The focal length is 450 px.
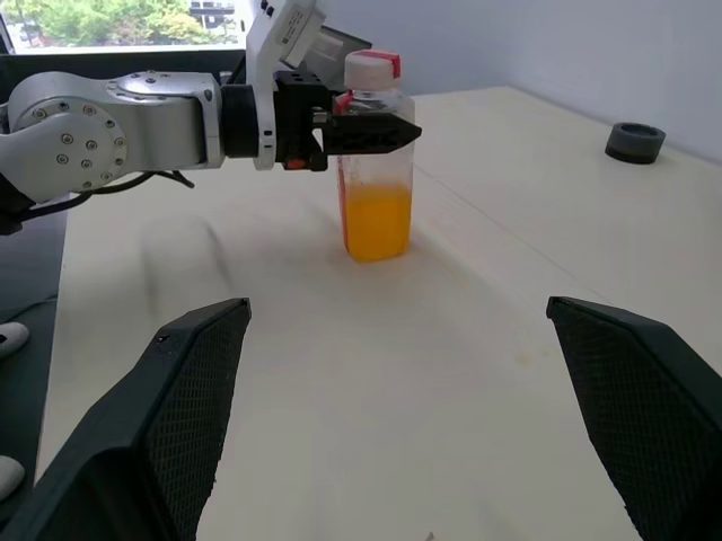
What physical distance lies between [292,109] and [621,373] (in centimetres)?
26.8

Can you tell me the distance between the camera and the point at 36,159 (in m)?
0.244

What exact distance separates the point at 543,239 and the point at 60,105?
0.386m

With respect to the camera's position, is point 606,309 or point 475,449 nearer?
point 606,309

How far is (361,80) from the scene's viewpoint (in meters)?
0.288

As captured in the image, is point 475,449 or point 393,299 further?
point 393,299

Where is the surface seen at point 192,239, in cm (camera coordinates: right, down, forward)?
(-15.1, -2.9, 39.9)

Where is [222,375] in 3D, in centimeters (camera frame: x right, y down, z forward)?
(-2.5, 2.0, 8.2)

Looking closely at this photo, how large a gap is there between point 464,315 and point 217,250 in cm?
21.7

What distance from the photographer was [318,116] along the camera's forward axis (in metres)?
0.296

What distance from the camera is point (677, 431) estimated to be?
0.207 feet

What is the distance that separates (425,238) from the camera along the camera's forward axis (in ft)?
1.361

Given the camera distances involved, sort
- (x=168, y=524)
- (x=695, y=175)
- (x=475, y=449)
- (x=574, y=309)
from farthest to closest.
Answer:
(x=695, y=175)
(x=475, y=449)
(x=574, y=309)
(x=168, y=524)

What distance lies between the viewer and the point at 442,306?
339 millimetres

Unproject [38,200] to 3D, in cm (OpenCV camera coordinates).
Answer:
(-19.0, -4.2, 25.7)

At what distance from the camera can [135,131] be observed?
10.50 inches

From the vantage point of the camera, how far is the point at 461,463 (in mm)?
237

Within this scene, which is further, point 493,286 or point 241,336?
point 493,286

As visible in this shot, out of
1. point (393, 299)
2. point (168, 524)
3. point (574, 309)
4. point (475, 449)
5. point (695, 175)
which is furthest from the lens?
point (695, 175)

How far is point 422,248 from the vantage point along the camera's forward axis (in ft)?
1.314

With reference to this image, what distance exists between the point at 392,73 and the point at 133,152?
0.566 feet

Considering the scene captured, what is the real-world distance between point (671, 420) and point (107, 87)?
1.033 ft

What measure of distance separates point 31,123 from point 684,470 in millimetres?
309
